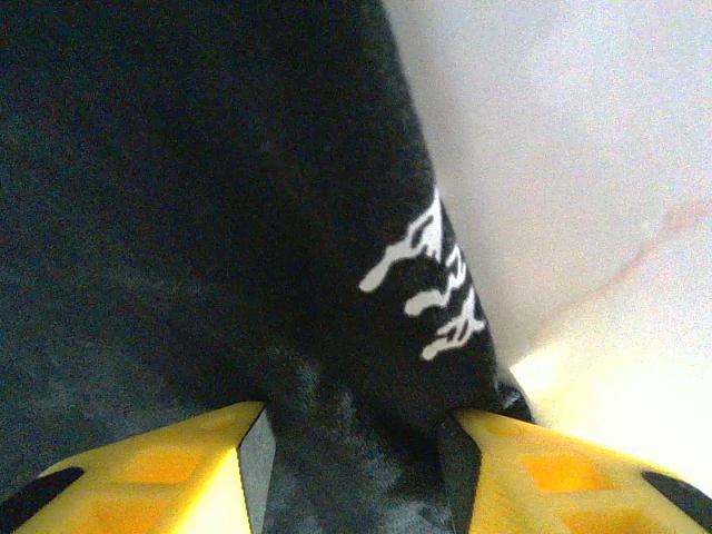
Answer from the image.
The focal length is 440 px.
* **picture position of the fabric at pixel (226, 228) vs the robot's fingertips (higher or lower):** higher
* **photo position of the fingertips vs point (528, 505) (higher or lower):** higher
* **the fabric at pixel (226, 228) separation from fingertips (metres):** 0.051
